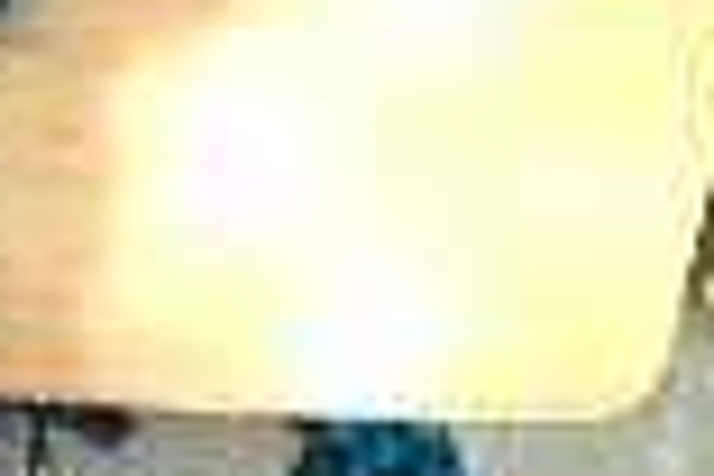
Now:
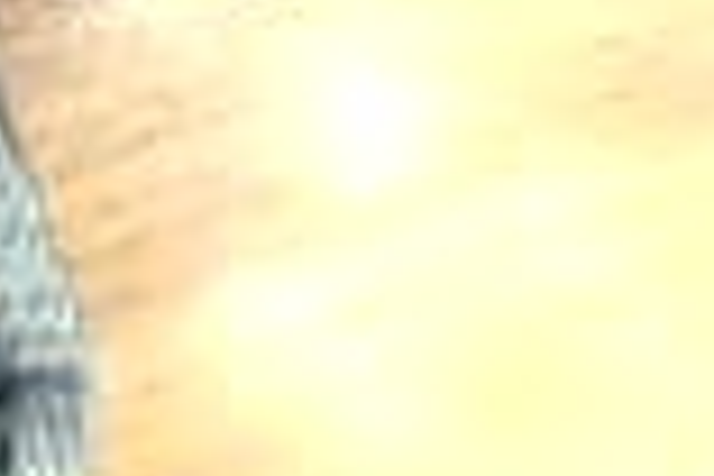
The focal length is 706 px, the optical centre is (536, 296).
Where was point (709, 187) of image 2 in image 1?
[595, 259]
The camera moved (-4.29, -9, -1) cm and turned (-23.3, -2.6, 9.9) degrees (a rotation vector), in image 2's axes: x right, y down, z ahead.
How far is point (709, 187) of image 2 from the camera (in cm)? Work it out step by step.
In image 1: (595, 259)
Lens distortion: small
With the camera's turn undone = (595, 259) rotated by (23.3, 2.6, -9.9) degrees = (601, -67)
Shift in y = -67 − 187 = -254 px
Pixels from centre = -67 − 296 = -363 px
Depth = (focal length × move down − pixels from centre × move ahead) ÷ shift = (706 × (-9) − (-363) × (-1)) ÷ (-254) = (-6354 − 363) ÷ (-254) = -6717 ÷ (-254) = 26.4 cm
